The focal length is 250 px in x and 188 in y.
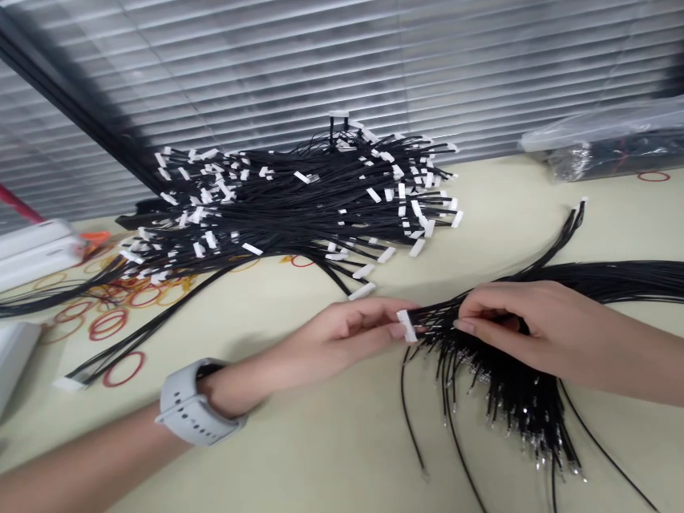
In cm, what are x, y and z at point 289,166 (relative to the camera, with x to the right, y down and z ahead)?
(-8.2, -19.4, 41.6)

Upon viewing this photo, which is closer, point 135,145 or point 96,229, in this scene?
point 135,145

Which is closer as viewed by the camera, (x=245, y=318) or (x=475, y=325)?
(x=475, y=325)

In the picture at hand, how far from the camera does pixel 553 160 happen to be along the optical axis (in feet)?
1.236

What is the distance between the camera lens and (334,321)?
189mm

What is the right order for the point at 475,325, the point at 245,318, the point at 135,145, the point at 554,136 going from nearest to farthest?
the point at 475,325, the point at 245,318, the point at 554,136, the point at 135,145

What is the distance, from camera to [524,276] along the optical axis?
216 millimetres

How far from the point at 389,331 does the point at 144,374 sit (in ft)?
0.775

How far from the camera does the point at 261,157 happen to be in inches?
17.04

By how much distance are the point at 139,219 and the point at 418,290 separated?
0.554m

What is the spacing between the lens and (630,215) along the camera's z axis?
275 mm

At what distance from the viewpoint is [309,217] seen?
37.4 cm

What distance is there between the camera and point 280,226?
378 mm

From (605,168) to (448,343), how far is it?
405 millimetres

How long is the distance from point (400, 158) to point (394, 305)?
0.342m

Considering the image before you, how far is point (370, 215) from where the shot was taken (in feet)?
1.148

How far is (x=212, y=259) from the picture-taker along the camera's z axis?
1.264 feet

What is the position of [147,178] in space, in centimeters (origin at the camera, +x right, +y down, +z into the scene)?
(-38.6, -21.0, 55.7)

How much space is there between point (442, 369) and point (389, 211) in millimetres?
249

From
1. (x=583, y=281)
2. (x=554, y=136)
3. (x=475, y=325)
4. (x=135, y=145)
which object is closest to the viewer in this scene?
(x=475, y=325)

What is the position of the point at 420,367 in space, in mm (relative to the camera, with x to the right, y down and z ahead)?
(63, 115, 197)

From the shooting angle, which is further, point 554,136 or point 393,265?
point 554,136

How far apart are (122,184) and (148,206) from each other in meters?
0.142
